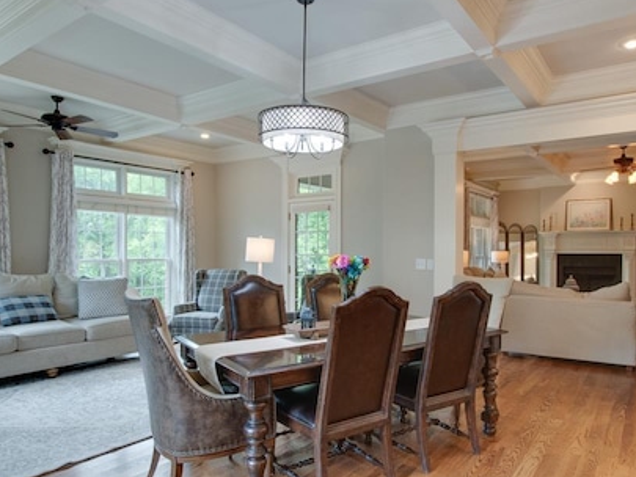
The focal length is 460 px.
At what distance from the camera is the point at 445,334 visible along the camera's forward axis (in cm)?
256

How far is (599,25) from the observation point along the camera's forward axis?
2.77 meters

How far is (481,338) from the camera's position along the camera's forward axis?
2760 mm

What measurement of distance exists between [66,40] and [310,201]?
11.3 ft

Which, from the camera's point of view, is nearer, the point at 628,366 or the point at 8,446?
the point at 8,446

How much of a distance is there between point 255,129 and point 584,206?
6636mm

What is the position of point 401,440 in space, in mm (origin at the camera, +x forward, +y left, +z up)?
(3019, -561, -1343)

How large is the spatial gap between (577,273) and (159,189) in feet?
25.9

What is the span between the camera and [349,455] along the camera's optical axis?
277 cm

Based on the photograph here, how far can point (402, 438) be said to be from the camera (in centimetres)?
304

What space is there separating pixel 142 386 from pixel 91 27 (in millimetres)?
2979

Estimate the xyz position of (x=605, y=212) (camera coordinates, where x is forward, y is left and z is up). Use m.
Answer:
(8.48, -5.48, 0.49)

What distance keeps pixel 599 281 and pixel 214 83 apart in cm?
804

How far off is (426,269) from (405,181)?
41.5 inches

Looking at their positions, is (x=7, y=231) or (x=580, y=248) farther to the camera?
(x=580, y=248)

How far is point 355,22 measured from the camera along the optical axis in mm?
3328

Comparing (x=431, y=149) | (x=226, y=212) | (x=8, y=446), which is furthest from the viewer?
(x=226, y=212)

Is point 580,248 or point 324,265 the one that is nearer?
point 324,265

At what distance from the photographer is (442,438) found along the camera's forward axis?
9.86 ft

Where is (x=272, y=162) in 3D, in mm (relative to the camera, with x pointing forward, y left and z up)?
(6956, 646, 1116)

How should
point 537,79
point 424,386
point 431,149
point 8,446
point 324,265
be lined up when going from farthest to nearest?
point 324,265, point 431,149, point 537,79, point 8,446, point 424,386

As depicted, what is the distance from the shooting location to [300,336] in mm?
2922

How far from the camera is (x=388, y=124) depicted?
5.47 m
